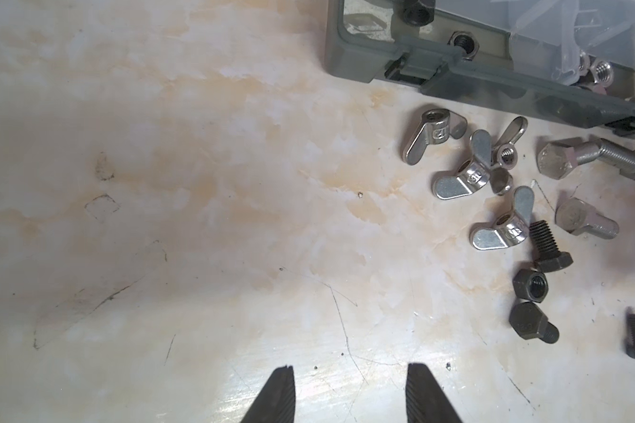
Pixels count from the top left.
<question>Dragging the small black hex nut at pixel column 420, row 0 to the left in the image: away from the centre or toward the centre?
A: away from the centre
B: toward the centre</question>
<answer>B</answer>
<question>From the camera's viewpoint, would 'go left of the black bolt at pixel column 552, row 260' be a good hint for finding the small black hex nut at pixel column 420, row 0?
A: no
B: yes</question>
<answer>B</answer>
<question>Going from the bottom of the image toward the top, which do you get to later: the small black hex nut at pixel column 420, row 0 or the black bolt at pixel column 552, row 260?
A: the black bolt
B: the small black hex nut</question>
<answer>B</answer>
